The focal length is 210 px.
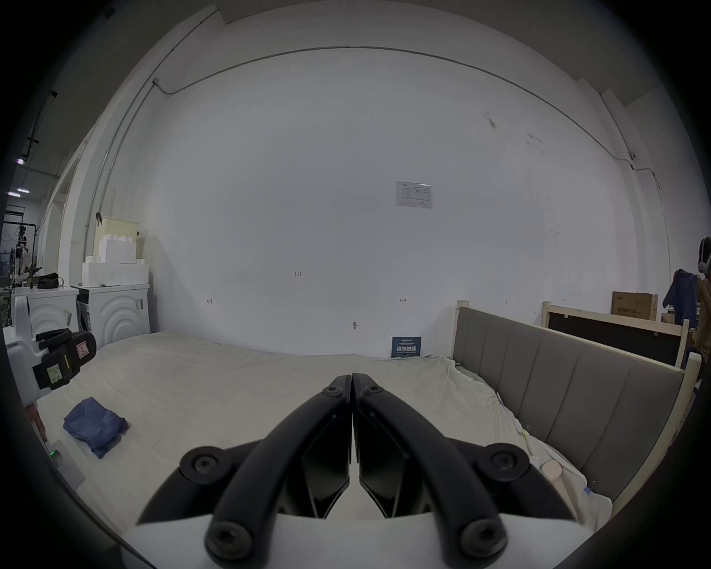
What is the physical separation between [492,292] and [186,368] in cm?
176.4

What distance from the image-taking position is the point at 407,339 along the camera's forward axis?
1195mm

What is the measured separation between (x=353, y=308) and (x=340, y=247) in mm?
359

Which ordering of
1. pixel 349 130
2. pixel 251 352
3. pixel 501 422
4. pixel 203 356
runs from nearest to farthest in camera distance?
pixel 501 422
pixel 203 356
pixel 251 352
pixel 349 130

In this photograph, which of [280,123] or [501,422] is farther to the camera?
[280,123]

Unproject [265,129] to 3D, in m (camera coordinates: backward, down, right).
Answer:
(-1.160, -1.131, -0.654)

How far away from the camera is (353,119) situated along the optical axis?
3.783 feet

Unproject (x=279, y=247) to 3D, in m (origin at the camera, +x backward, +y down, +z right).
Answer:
(-1.186, -0.225, -0.457)

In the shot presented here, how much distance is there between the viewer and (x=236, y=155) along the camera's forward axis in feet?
3.830

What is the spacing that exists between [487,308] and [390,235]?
77.7 centimetres

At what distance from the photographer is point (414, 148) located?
115.6 cm

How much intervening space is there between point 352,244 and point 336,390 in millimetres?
1132

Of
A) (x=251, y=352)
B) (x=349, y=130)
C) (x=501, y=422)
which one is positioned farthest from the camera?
(x=349, y=130)

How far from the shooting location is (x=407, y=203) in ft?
3.849

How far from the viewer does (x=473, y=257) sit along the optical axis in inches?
46.33

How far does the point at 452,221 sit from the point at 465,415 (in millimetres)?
1060

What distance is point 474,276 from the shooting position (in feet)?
3.870

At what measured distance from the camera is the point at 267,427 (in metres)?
0.484

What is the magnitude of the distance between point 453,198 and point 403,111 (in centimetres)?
74.9

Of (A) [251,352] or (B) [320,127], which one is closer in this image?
(A) [251,352]

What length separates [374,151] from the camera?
1161 mm

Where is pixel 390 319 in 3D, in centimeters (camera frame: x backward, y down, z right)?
(-119.4, 19.7, 20.0)

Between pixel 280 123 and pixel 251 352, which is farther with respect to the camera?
pixel 280 123
